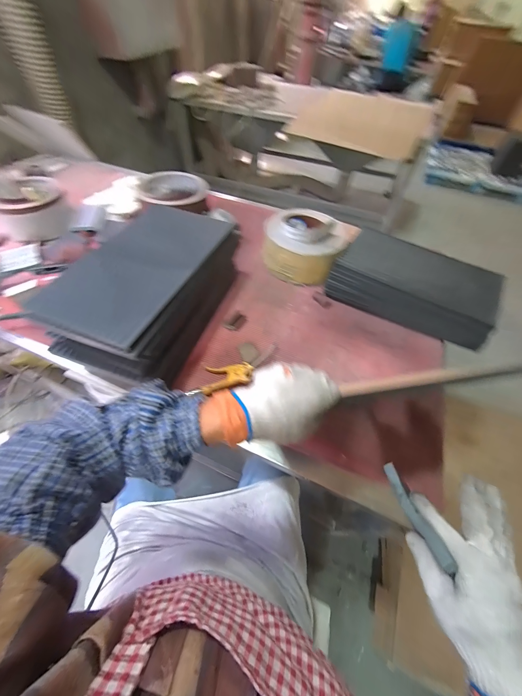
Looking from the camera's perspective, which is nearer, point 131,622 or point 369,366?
point 131,622

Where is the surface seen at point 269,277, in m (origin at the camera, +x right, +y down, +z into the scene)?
(0.028, -0.231, 0.845)

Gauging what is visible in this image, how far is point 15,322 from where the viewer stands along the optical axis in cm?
68.1

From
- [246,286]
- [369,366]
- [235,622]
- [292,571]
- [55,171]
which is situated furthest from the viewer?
[55,171]

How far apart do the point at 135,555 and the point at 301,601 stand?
0.31 metres

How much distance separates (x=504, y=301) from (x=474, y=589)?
8.664 ft

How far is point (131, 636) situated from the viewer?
189 millimetres

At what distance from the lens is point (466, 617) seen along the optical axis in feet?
0.85

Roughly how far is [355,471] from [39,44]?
87.83 inches

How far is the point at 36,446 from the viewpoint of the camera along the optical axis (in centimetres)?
22.0

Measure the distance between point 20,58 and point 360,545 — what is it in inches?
102.11

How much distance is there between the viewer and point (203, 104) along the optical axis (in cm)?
209.1

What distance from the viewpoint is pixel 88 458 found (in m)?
0.24

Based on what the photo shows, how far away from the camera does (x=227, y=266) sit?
27.60 inches

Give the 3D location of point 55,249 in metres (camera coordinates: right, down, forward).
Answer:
(-0.670, -0.322, 0.846)

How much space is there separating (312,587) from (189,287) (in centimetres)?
124.5

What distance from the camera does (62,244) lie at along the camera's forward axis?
824mm

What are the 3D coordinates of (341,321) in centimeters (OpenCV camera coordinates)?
(22.7, -7.6, 73.6)

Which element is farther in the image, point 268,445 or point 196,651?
point 268,445

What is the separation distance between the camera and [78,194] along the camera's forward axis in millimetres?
1243

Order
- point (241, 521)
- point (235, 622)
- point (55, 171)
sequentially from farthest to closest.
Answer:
point (55, 171) → point (241, 521) → point (235, 622)

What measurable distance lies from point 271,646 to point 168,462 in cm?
17.7

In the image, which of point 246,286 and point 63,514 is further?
point 246,286
